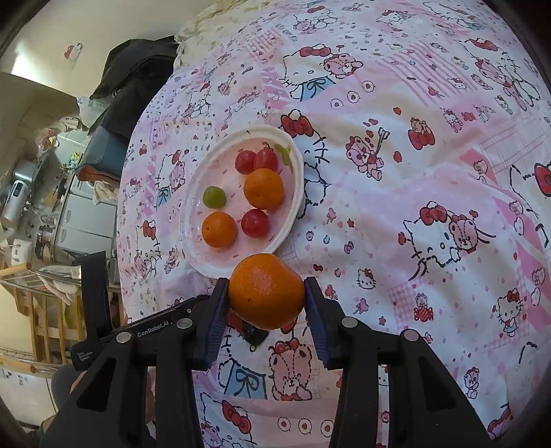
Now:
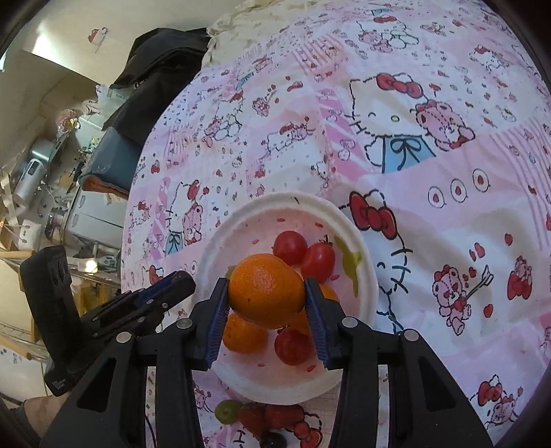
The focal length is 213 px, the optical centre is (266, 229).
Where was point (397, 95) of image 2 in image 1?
[312, 57]
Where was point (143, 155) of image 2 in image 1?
[131, 143]
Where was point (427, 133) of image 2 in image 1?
[331, 73]
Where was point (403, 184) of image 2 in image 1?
[313, 102]
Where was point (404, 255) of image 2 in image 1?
[321, 142]
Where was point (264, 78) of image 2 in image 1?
[225, 69]
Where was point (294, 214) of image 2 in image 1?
[248, 143]
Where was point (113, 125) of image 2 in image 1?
[101, 125]
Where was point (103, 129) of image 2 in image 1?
[89, 134]
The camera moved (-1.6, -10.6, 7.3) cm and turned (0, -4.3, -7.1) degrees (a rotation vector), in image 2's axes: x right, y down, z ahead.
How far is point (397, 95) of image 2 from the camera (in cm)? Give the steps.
In image 1: (312, 57)
Lens distortion: too large to triangulate
Depth ≈ 15.3 cm
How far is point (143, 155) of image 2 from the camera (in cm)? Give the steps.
In image 1: (131, 143)
Lens distortion: too large to triangulate
Depth ≈ 41.4 cm
